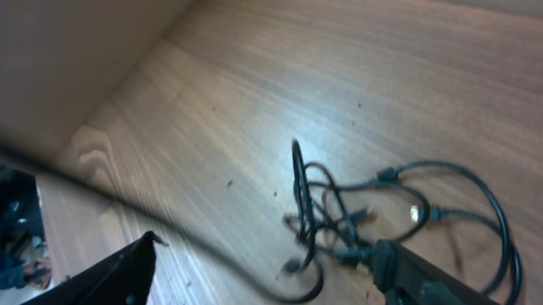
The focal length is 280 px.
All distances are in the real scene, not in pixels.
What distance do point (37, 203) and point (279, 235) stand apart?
7.017ft

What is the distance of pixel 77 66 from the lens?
2.181ft

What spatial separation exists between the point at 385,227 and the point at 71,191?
0.666m

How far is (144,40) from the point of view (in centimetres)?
72.9

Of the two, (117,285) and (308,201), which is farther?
(308,201)

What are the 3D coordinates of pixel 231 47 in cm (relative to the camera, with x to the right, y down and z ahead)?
(-8.0, -22.3, 58.3)

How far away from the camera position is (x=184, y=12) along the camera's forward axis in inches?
29.49

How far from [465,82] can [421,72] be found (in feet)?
0.174

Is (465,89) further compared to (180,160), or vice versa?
(180,160)

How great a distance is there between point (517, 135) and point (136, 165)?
599mm

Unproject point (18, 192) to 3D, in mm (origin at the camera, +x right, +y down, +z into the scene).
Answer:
(-1655, 271, 1800)

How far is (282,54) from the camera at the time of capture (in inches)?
19.72

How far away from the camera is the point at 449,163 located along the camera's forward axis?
0.305 meters

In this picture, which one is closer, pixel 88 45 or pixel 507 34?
pixel 507 34

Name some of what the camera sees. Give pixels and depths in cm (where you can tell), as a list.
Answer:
- cables (355, 219)
- beige wall (76, 58): 65.5 cm

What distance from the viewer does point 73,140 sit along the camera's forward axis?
2.387ft

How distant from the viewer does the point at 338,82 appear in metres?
0.419

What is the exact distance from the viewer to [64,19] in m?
0.605
